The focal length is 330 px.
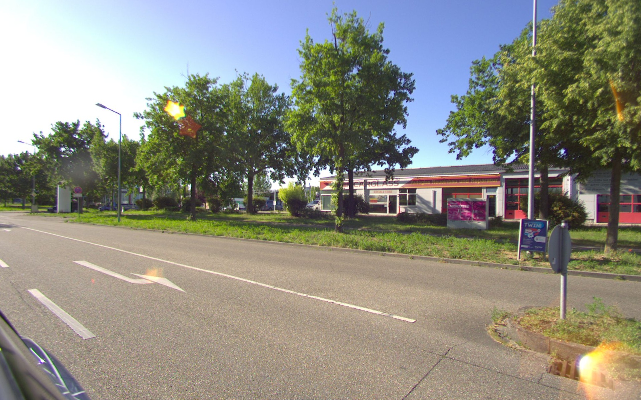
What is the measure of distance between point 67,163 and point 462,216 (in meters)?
40.0

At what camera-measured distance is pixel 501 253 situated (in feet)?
34.1

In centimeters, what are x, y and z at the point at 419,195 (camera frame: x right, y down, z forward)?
(1023, -35, 3278)

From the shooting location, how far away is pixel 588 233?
1522cm

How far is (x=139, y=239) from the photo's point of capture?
1545 cm

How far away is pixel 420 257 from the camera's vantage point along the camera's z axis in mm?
10428

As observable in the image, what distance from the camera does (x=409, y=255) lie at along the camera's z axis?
10649 mm

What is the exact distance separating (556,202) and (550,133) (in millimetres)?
8924

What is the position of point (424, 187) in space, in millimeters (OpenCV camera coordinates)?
(10561, -1068, 32422)

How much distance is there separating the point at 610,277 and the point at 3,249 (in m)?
17.5

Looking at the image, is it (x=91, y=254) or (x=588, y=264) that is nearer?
(x=588, y=264)

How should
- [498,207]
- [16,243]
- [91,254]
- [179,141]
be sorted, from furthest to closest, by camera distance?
[498,207]
[179,141]
[16,243]
[91,254]

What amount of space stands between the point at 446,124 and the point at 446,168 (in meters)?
17.8

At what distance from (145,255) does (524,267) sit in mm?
10740

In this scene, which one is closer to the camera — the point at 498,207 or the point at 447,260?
the point at 447,260

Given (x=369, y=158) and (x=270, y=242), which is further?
(x=369, y=158)

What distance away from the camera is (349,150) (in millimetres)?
17465

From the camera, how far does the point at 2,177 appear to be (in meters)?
60.5

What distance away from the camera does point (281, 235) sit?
15.4 m

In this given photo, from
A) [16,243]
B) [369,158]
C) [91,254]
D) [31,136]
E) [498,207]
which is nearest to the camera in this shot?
[91,254]

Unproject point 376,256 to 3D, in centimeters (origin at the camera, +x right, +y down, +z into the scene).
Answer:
(202, 186, 1106)

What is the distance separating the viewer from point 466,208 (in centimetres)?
1792

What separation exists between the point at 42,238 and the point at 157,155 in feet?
23.5
